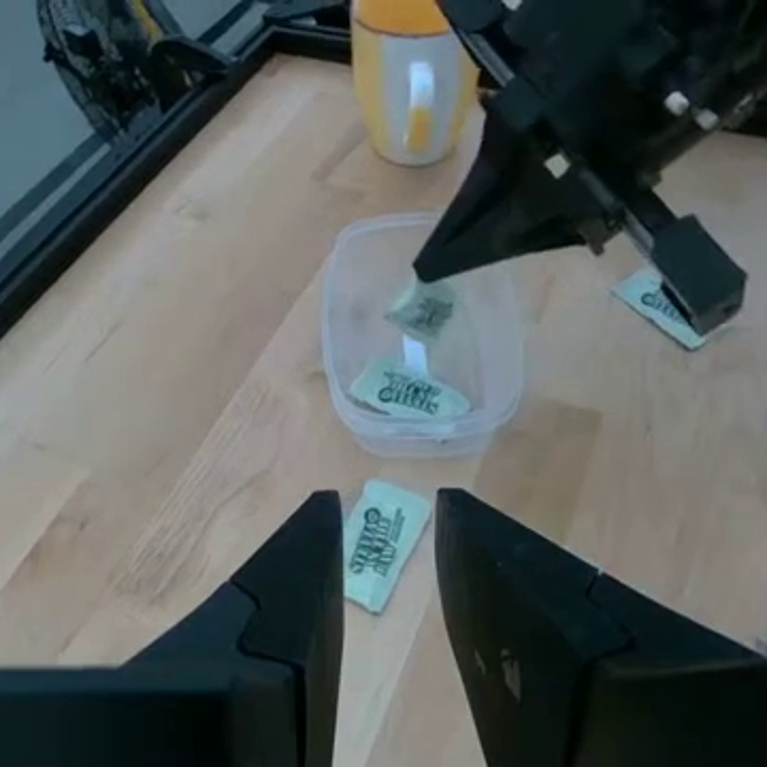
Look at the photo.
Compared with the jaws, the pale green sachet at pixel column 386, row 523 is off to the right.
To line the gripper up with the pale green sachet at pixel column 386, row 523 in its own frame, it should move 21 millimeters to the right and 116 millimeters down.
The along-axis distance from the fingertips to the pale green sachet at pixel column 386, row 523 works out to 190 millimeters.
